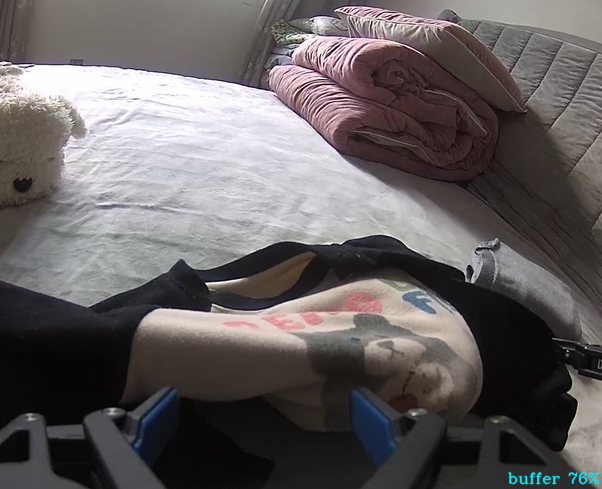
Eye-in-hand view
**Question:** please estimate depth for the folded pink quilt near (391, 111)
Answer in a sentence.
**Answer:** The range from the camera to the folded pink quilt near (391, 111) is 85.4 cm.

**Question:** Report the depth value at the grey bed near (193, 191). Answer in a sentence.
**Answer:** From where the picture was taken, the grey bed near (193, 191) is about 43.6 cm away.

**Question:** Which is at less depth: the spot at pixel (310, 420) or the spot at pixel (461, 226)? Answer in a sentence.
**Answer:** Between the spot at pixel (310, 420) and the spot at pixel (461, 226), the one that comes first in depth is the spot at pixel (310, 420).

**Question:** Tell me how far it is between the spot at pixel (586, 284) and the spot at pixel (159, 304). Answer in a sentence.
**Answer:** The straight-line distance between the spot at pixel (586, 284) and the spot at pixel (159, 304) is 81.9 cm.

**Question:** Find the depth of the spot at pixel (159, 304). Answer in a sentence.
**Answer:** Measured from the camera, the spot at pixel (159, 304) is 24.8 cm away.

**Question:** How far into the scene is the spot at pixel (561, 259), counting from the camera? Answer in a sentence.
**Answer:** Measured from the camera, the spot at pixel (561, 259) is 71.2 cm away.

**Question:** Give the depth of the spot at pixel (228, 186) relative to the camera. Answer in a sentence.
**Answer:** The distance between the lens and the spot at pixel (228, 186) is 47.5 cm.

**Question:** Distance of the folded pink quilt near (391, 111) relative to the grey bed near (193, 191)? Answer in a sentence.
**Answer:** Going straight from the grey bed near (193, 191) to the folded pink quilt near (391, 111) covers 59.9 cm.

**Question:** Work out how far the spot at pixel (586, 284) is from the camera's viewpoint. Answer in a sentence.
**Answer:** From the lens, the spot at pixel (586, 284) is about 64.1 cm away.

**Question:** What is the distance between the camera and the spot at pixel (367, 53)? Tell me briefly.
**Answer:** The depth of the spot at pixel (367, 53) is 80.2 cm.

